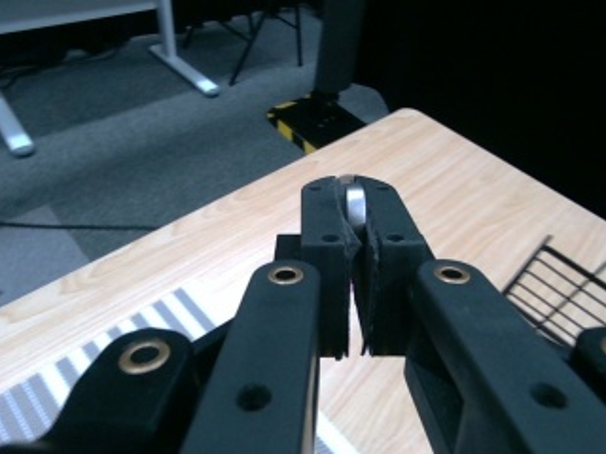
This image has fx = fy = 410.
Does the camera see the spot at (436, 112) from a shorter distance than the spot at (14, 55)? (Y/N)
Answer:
Y
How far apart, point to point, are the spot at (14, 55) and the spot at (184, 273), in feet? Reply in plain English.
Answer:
Straight-line distance, the spot at (14, 55) to the spot at (184, 273): 6.5 ft.
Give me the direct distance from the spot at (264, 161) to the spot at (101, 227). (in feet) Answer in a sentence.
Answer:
The spot at (264, 161) and the spot at (101, 227) are 2.1 ft apart.
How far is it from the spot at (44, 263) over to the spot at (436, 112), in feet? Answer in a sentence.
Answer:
The spot at (44, 263) and the spot at (436, 112) sit about 4.3 ft from each other.
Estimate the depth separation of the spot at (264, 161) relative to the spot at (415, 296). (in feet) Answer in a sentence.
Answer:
The extra depth of the spot at (264, 161) over the spot at (415, 296) is 5.1 ft.
